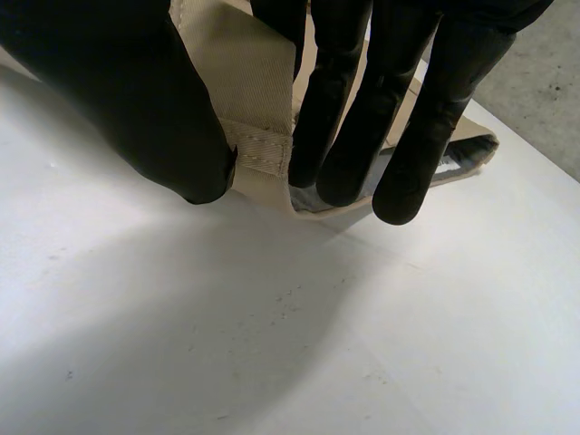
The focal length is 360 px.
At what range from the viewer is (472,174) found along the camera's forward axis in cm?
34.4

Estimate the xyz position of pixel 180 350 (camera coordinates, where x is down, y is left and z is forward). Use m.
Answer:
(0.051, 0.040, 0.133)

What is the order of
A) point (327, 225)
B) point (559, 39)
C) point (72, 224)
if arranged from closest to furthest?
point (72, 224), point (327, 225), point (559, 39)

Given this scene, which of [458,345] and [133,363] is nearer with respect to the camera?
[133,363]

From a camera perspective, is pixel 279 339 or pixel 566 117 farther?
pixel 566 117

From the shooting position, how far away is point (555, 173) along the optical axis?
0.497 metres

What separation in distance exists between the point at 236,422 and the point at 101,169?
127 mm

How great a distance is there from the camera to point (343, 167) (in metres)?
0.128

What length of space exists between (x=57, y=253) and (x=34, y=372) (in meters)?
0.044

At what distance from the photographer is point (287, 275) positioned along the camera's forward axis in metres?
0.172

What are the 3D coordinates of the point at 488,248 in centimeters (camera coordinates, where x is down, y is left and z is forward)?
(2.5, -14.9, 26.3)

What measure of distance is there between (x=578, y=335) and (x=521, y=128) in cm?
41.8

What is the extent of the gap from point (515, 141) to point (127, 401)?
584mm

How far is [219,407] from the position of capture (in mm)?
126

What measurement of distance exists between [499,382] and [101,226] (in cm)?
20.5

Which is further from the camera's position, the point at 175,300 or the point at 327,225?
the point at 327,225

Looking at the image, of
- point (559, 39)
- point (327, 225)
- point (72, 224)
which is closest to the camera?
point (72, 224)

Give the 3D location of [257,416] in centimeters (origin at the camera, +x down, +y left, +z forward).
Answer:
(7.3, 1.0, 12.8)

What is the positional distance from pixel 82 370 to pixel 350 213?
158 mm

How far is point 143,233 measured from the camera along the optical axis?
6.19 inches

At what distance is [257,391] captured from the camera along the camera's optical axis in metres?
0.133

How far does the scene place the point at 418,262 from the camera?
217 mm

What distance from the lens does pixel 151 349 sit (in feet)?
0.425
